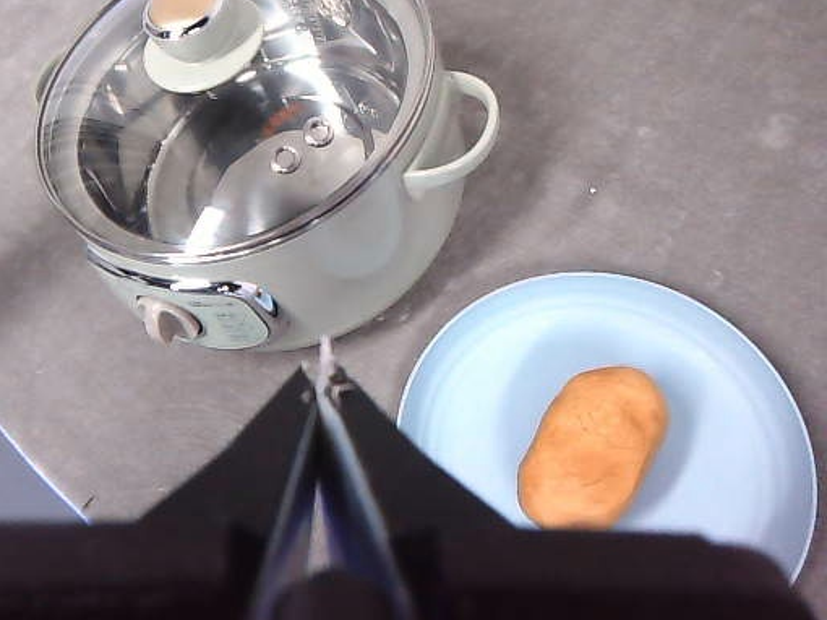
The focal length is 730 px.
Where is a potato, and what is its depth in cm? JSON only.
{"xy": [592, 447], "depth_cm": 34.1}
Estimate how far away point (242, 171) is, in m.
0.521
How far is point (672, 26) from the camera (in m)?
0.519
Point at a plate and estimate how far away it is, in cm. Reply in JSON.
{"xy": [746, 422], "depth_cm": 37.5}
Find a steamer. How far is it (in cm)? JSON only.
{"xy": [341, 245], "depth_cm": 37.6}
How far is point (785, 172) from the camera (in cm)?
44.2
